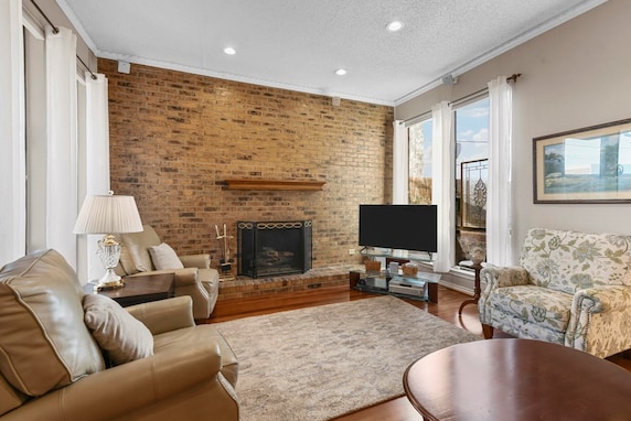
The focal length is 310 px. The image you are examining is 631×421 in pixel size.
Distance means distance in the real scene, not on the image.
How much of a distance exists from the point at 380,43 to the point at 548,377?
3342mm

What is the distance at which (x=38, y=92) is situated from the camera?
2.44 metres

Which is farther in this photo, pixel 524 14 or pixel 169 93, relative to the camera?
pixel 169 93

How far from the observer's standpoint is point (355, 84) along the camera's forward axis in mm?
4657

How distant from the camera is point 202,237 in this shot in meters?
4.20

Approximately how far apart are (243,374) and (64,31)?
118 inches

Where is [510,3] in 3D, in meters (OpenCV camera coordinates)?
(1.75, -1.87, 2.77)

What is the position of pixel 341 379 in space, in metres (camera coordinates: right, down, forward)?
(0.17, 1.14, 2.14)

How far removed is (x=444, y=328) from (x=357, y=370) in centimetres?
116

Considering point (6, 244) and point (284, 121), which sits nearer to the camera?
point (6, 244)

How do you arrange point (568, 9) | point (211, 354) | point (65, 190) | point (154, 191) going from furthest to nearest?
1. point (154, 191)
2. point (568, 9)
3. point (65, 190)
4. point (211, 354)

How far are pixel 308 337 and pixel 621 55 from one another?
357 cm

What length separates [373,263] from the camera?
427cm

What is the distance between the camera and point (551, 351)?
63.8 inches

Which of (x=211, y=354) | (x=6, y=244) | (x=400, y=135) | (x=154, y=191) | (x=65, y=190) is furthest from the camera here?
(x=400, y=135)

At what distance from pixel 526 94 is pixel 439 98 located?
1.33 metres

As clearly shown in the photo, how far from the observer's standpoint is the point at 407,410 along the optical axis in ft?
6.03

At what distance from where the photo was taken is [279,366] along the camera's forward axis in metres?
2.31

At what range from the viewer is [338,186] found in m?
5.06

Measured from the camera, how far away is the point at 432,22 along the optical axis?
120 inches

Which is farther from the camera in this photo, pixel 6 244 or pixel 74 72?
pixel 74 72

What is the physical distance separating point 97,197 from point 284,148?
9.14ft

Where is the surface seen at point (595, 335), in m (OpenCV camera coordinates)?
(1.88, 0.84, 2.12)
